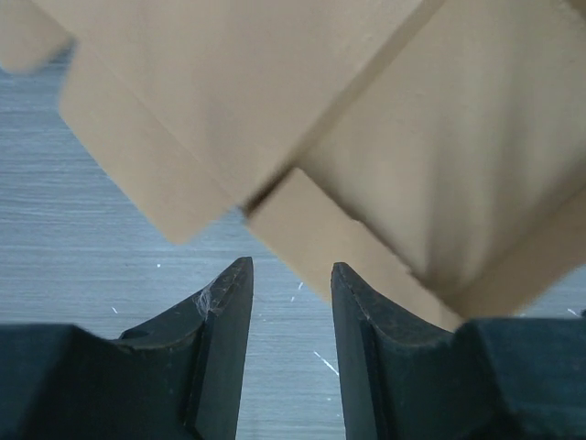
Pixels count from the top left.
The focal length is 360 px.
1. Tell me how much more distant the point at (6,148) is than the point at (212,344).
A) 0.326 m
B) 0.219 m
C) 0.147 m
B
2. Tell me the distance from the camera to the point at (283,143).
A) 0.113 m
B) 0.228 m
B
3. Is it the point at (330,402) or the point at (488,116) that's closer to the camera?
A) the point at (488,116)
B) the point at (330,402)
A
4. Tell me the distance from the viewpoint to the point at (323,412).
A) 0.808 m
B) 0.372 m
B
